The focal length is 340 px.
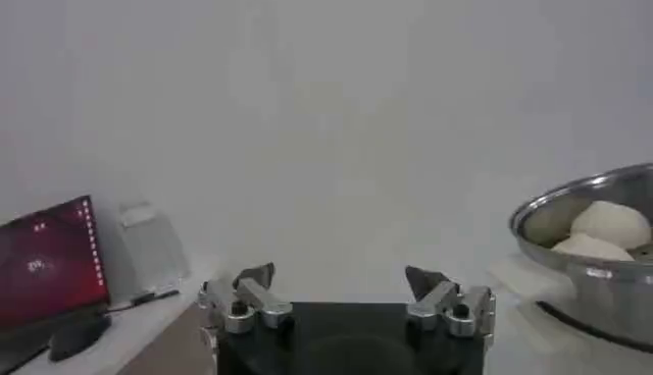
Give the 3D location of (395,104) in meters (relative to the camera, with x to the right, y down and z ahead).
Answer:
(0.139, -0.164, 0.660)

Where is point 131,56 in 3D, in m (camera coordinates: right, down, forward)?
(-0.419, -0.286, 0.725)

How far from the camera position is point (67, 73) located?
0.753 metres

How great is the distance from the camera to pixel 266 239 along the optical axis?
747mm

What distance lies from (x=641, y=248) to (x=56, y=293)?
1.067 m

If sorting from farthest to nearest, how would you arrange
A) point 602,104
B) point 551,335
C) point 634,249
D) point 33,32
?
1. point 33,32
2. point 602,104
3. point 634,249
4. point 551,335

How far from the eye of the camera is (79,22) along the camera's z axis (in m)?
0.729

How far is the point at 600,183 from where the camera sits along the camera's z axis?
1.455ft

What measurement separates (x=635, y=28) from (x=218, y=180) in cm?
81.7

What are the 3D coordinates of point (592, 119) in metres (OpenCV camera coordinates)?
(0.487, -0.124, 0.607)

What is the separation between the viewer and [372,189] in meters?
0.695

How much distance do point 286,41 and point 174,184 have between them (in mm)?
397

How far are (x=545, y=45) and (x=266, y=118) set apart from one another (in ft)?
1.765

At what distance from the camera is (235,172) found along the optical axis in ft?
2.404

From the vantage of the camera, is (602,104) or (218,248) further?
(218,248)

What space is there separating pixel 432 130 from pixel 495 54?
175mm

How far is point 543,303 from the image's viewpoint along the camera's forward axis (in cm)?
34.3

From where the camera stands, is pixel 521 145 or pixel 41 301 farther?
pixel 41 301

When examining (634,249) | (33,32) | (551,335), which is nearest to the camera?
(551,335)

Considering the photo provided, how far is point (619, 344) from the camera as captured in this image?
10.58 inches

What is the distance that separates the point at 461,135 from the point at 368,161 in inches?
7.31

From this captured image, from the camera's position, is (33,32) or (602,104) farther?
(33,32)

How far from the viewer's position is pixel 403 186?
0.685 meters
